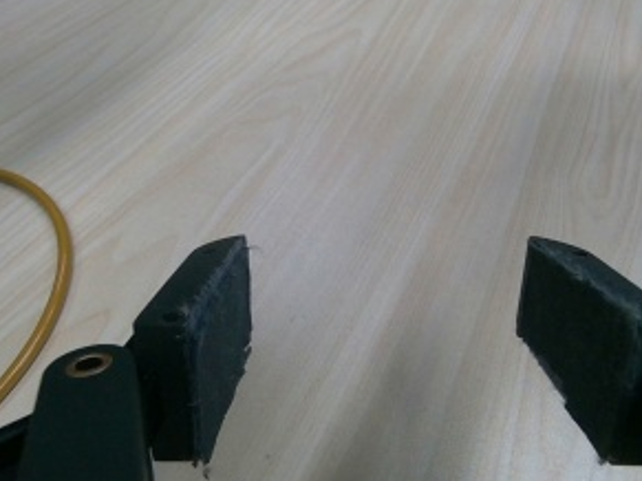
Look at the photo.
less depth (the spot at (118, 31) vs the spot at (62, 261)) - the spot at (62, 261)
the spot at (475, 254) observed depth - 203 millimeters
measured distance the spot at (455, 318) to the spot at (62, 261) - 160 millimeters
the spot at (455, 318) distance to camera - 184 millimeters
